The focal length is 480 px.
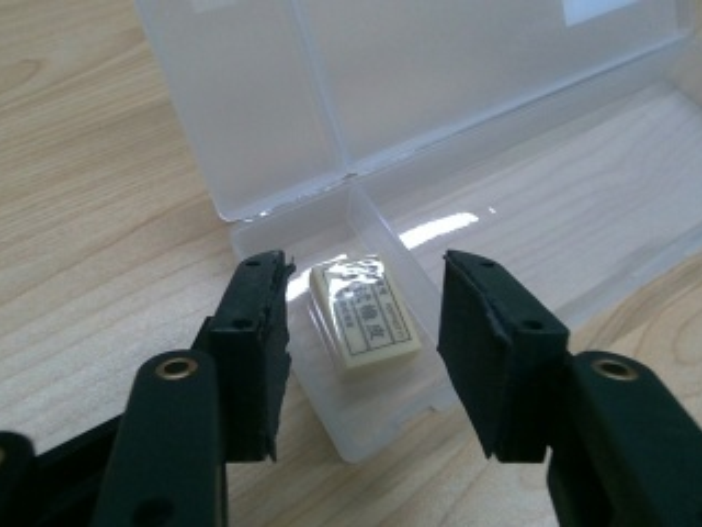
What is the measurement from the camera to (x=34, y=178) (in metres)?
0.159

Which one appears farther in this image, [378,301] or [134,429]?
[378,301]

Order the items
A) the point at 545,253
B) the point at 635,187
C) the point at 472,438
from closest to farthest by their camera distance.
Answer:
the point at 472,438, the point at 545,253, the point at 635,187

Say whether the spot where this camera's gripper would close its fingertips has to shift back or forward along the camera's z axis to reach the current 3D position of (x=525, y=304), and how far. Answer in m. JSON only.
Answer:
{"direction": "back", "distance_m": 0.033}

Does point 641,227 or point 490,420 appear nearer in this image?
point 490,420

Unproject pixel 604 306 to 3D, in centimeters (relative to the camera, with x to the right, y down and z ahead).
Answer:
(8.2, 1.4, 16.0)

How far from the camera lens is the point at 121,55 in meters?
0.194

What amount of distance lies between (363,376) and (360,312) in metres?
0.019

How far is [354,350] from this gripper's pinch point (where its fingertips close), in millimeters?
25

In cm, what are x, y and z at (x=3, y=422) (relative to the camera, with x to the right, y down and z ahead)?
(-9.3, 4.3, 12.0)

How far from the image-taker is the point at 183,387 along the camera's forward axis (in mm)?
65

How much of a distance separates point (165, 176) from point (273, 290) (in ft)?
0.328

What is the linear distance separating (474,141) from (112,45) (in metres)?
0.157

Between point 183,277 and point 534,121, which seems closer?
point 183,277

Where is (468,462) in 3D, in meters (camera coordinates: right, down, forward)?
(0.031, 0.054, 0.131)

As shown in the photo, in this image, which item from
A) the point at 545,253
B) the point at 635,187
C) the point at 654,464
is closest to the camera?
the point at 654,464

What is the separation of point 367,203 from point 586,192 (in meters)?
0.087

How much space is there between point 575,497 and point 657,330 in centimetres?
11.2

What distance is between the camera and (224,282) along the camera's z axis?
5.85 inches

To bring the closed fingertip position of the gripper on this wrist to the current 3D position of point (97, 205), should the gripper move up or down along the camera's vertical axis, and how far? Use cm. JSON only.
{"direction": "up", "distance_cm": 2.7}

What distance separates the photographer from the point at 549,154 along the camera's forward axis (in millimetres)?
192

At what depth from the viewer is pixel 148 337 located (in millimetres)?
137

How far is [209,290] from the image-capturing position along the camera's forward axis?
0.479 feet

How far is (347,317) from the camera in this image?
13.8 cm

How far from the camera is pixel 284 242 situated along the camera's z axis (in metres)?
0.158

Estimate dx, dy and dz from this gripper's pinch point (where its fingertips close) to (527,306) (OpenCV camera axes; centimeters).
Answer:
(2.7, -0.1, -3.4)

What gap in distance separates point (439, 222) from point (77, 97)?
148mm
